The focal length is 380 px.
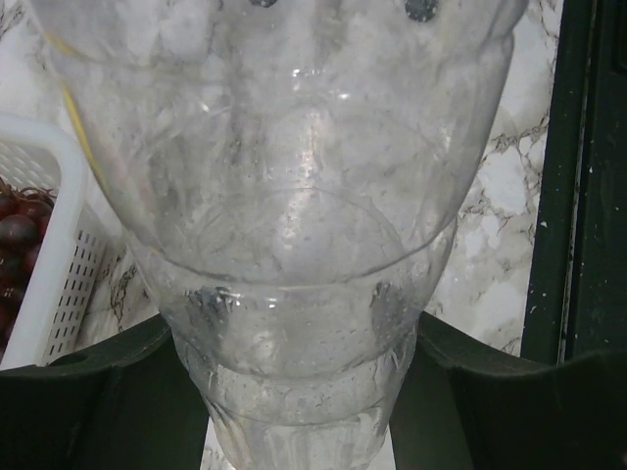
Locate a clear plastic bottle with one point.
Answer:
(295, 196)

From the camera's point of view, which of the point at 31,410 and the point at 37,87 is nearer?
the point at 31,410

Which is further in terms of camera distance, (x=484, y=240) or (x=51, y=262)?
(x=484, y=240)

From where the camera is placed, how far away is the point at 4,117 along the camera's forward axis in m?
0.21

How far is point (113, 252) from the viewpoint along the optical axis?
30.2 cm

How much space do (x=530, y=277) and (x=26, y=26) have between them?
488 mm

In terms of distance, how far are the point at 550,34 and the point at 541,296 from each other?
0.24 m

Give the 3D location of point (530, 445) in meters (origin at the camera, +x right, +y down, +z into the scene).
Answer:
(0.025, 0.024, 0.044)

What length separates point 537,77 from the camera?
1.094ft

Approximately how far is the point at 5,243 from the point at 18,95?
0.18m

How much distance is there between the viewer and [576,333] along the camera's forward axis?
0.953 feet

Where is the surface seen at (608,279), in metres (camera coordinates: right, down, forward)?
(0.230, 0.031, 0.298)

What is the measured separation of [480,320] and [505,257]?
5.4 centimetres

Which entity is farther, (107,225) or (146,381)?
(107,225)

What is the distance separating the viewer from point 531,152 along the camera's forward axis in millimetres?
319

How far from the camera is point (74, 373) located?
0.06 m

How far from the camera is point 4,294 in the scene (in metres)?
0.23

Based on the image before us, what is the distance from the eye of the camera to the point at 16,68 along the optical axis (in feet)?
1.11
